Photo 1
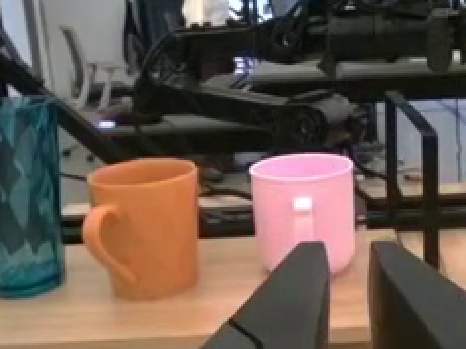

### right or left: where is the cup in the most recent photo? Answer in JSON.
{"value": "right"}

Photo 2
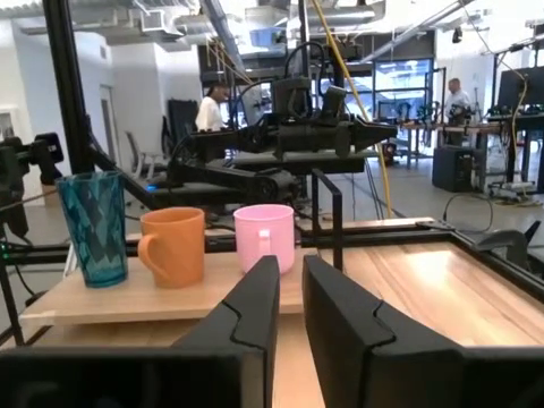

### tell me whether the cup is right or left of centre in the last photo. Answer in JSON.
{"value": "left"}

